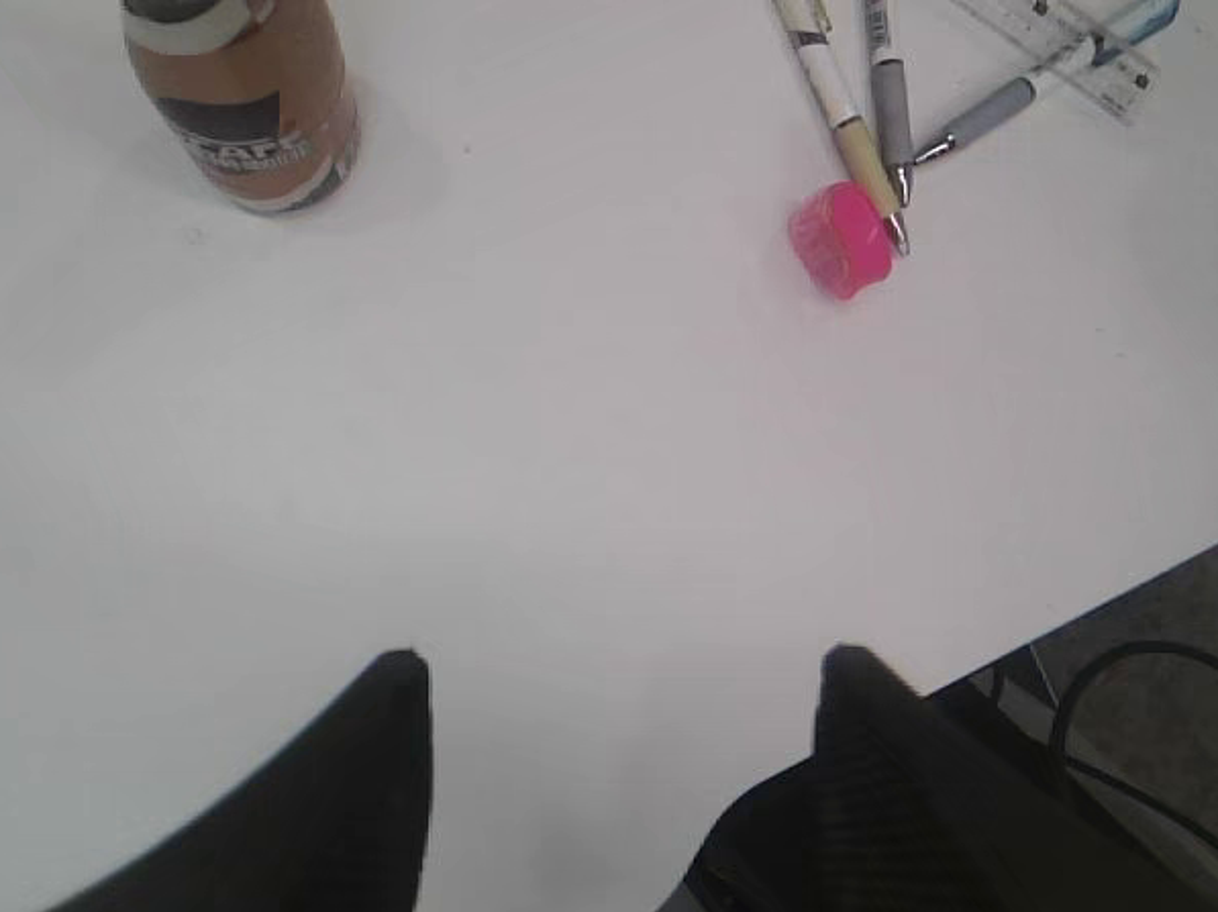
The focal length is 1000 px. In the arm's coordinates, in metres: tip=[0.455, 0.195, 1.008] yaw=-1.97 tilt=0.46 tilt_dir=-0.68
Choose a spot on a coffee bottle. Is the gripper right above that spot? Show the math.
Coffee bottle: at (245, 76)
Going straight down, the gripper lands at: (526, 591)
Error right in the image ~ -0.081 m
Error up in the image ~ 0.141 m
Image right, in the arm's axes = (cos(yaw), sin(yaw)) = (cos(-1.97), sin(-1.97)) = (-0.389, -0.921)
Image up, in the arm's axes = (-sin(yaw), cos(yaw)) = (0.921, -0.389)
Move = error right * image right + error up * image up = -0.081 * (-0.389, -0.921) + 0.141 * (0.921, -0.389) = (0.161, 0.020) m
New position = tip + move = (0.455, 0.195) + (0.161, 0.020) = (0.616, 0.215) m
Distance to move = sqrt(0.161**2 + 0.020**2) = 0.162 m
Lined up (within 0.02 m)? 0.162 >= 0.02, so no
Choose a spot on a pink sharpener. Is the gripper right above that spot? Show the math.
Pink sharpener: at (835, 229)
Going straight down, the gripper lands at: (526, 591)
Error right in the image ~ 0.104 m
Error up in the image ~ 0.130 m
Image right, in the arm's axes = (cos(yaw), sin(yaw)) = (cos(-1.97), sin(-1.97)) = (-0.389, -0.921)
Image up, in the arm's axes = (-sin(yaw), cos(yaw)) = (0.921, -0.389)
Move = error right * image right + error up * image up = 0.104 * (-0.389, -0.921) + 0.130 * (0.921, -0.389) = (0.079, -0.146) m
New position = tip + move = (0.455, 0.195) + (0.079, -0.146) = (0.534, 0.049) m
Distance to move = sqrt(0.079**2 + (-0.146)**2) = 0.166 m
Lined up (within 0.02 m)? 0.166 >= 0.02, so no
